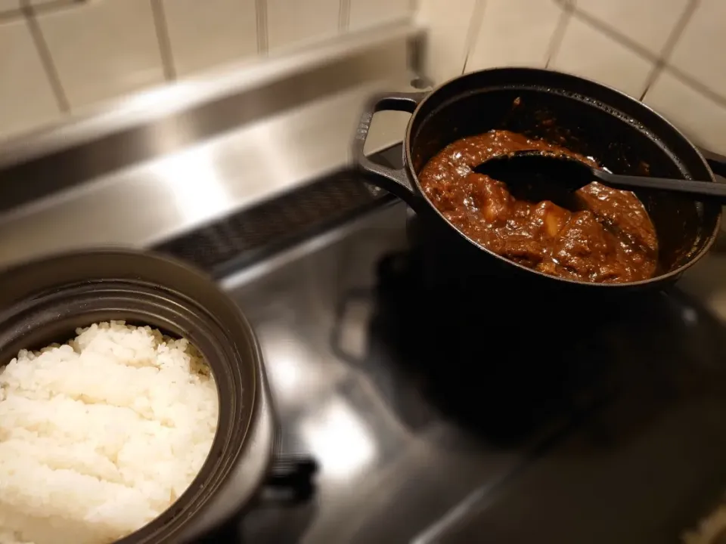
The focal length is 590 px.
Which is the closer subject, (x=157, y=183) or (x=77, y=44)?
(x=77, y=44)

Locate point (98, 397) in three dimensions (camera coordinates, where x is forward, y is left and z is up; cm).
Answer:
(53, 24, -11)

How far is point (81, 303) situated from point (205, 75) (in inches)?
14.1

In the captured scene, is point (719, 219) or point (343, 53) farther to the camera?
point (343, 53)

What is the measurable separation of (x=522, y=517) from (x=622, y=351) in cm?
24

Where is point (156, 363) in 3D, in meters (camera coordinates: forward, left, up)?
(0.54, 0.19, -0.08)

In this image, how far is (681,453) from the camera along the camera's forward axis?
0.63m

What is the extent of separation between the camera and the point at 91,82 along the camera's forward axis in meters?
0.68

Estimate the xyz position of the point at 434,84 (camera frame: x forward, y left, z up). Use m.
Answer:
(0.91, -0.11, 0.29)

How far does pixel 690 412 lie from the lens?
657 mm

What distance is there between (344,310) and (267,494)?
22 centimetres

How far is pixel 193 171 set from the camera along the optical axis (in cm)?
77

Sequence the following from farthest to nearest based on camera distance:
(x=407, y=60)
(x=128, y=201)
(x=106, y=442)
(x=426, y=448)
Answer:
(x=407, y=60) → (x=128, y=201) → (x=426, y=448) → (x=106, y=442)

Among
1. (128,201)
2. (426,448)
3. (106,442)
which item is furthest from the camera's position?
(128,201)

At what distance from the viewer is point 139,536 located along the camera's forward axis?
39 cm

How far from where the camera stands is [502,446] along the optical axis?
1.99ft

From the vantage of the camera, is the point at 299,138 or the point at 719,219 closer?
the point at 719,219

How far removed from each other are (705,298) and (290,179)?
548 mm

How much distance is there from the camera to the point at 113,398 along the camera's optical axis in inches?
20.8

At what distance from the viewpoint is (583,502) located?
0.59m

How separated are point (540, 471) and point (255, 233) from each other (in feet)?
1.39

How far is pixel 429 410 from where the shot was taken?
62 centimetres

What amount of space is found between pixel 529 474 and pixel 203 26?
2.05ft
